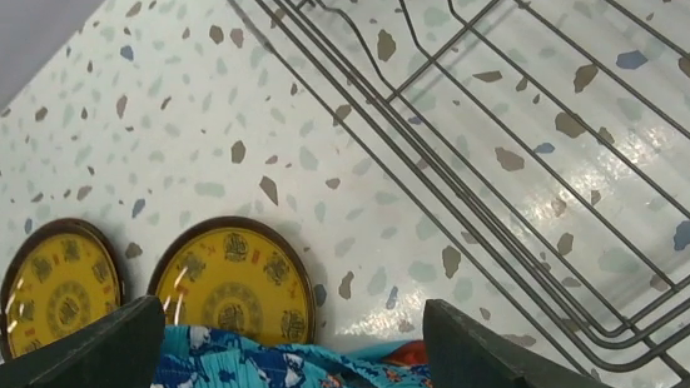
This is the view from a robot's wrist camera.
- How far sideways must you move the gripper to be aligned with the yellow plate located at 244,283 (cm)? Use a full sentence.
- The sideways correction needed to align the end effector with the yellow plate located at 244,283 is 4.7 centimetres to the left.
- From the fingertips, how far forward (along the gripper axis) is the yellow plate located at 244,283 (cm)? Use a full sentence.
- Along the gripper's pointing direction, the yellow plate located at 244,283 lies ahead of the fingertips by 13.7 centimetres.
